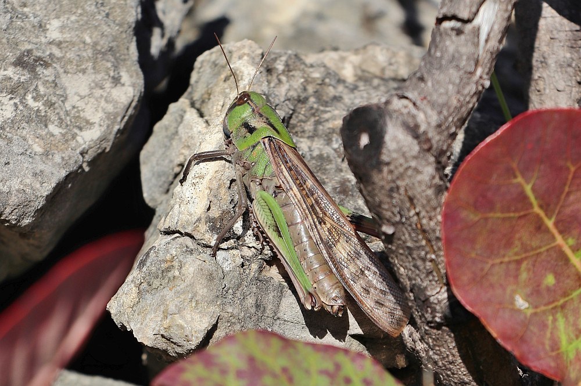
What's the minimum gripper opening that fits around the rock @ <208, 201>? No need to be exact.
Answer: Best guess: 61 mm.
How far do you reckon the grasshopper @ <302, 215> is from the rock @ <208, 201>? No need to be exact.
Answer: Just about 19 mm.
